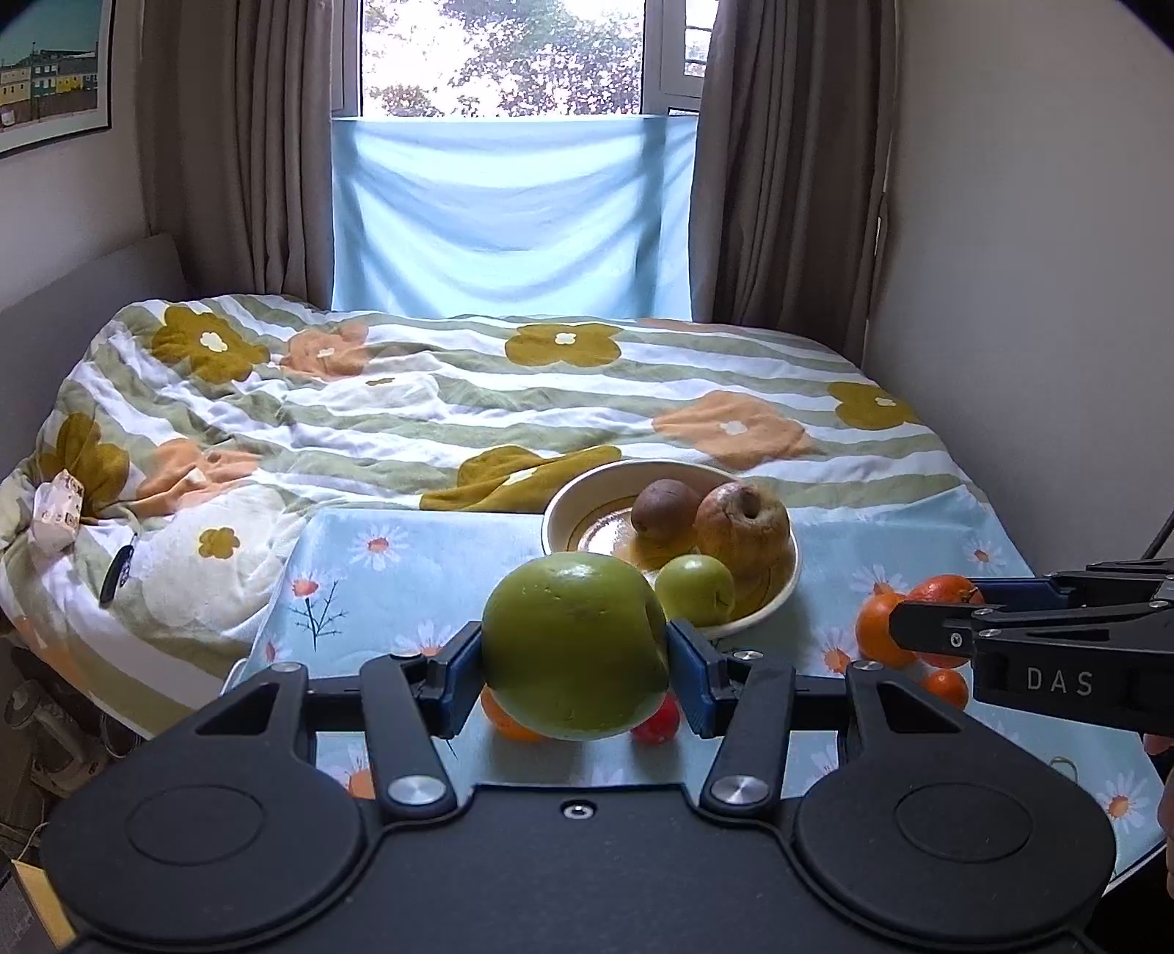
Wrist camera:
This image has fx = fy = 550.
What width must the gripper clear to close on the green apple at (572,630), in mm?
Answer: 44
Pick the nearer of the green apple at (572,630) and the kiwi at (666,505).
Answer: green apple
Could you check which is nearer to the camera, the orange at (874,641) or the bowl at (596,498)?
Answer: orange
